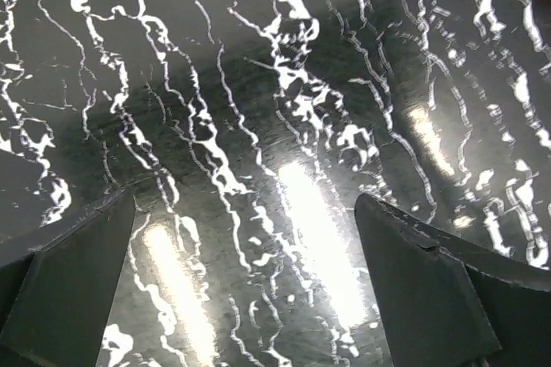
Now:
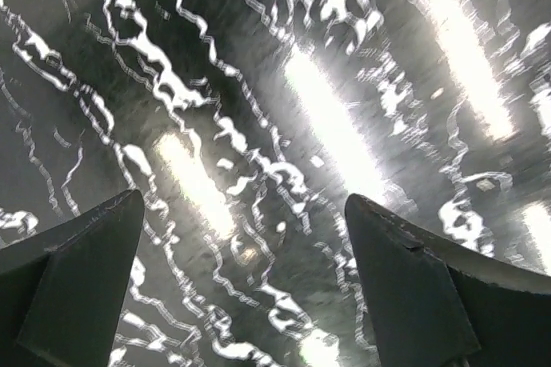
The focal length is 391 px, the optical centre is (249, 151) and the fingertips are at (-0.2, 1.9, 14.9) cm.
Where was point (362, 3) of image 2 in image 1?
[365, 138]
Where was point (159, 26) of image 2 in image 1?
[225, 135]
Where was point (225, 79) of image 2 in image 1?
[265, 178]
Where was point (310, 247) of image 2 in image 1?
[312, 319]
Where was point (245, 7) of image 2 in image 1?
[285, 131]
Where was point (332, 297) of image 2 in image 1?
out of view
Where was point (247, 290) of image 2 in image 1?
[256, 351]
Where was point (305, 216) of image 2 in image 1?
[310, 292]
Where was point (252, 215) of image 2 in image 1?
[269, 285]
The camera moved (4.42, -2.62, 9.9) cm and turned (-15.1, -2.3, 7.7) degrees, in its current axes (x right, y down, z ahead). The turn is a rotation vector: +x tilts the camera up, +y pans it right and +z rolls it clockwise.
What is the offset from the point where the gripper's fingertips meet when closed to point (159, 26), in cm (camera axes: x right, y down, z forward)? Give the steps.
In image 1: (225, 135)
Lens distortion: small
With the camera's turn undone = (225, 135) rotated by (15.1, 2.3, -7.7) degrees = (231, 31)
Shift in x = 231 - 159 = 72 px
Pixels from centre = 231 - 249 = -18 px
Depth = (focal length * move right - pixels from centre * move ahead) / shift = (391 * 4.42 - (-18) * 9.9) / 72 = (1728.22 - (-178.2)) / 72 = 1906.42 / 72 = 26.5 cm
Right of the camera = (x - centre x) * depth / focal length = (159 - 249) * 26.5 / 391 = -6.1 cm
Down from the camera = (y - centre y) * depth / focal length = (26 - 151) * 26.5 / 391 = -8.5 cm
Offset = (right, down, depth) - fingertips = (-6.1, -8.5, 26.5) - (-0.2, 1.9, 14.9) = (-5.9, -10.4, 11.6) cm
Between the fingers? no
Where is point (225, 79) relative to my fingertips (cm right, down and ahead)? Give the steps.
In image 1: (265, 178)
Lens distortion: small
With the camera's turn undone = (265, 178) rotated by (15.1, 2.3, -7.7) degrees = (278, 71)
Shift in x = 278 - 225 = 53 px
Pixels from centre = 278 - 249 = 29 px
Depth = (focal length * move right - pixels from centre * move ahead) / shift = (391 * 4.42 - 29 * 9.9) / 53 = (1728.22 - 287.1) / 53 = 1441.12 / 53 = 27.2 cm
Right of the camera = (x - centre x) * depth / focal length = (225 - 249) * 27.2 / 391 = -1.7 cm
Down from the camera = (y - centre y) * depth / focal length = (79 - 151) * 27.2 / 391 = -5.0 cm
Offset = (right, down, depth) - fingertips = (-1.7, -5.0, 27.2) - (-0.2, 1.9, 14.9) = (-1.5, -6.9, 12.3) cm
Between the fingers? no
